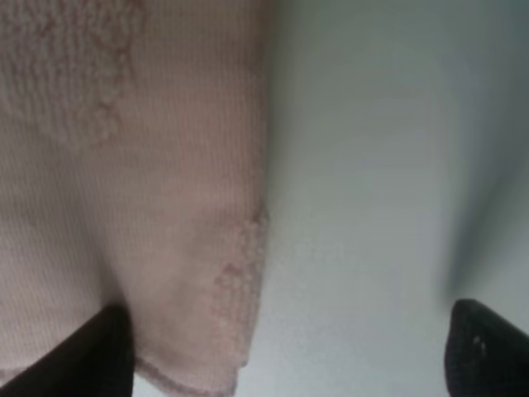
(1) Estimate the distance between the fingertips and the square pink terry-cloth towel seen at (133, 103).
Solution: about 0.065 m
